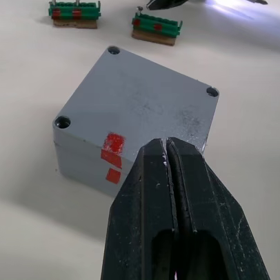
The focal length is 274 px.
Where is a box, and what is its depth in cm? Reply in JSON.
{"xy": [83, 156], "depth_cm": 14.6}
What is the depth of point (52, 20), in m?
0.261
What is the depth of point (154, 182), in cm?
6.7
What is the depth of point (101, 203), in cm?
16.4
